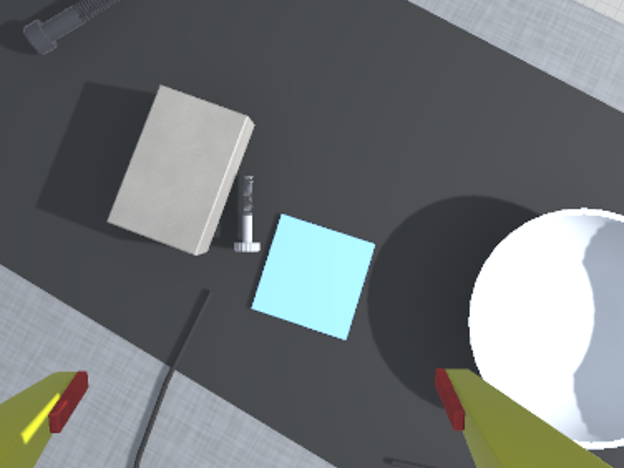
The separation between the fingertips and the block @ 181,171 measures 17.2 centimeters.
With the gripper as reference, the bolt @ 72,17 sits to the left.
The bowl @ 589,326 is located 24.4 centimeters from the end effector's fingertips.
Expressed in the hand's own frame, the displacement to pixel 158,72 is 7.4 centimeters to the left, 7.2 centimeters up and 21.2 centimeters forward.
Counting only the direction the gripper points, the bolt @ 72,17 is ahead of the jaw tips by 20.7 centimeters.
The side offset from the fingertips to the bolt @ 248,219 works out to 1.8 centimeters to the left.
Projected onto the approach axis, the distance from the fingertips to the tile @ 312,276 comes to 17.5 centimeters.
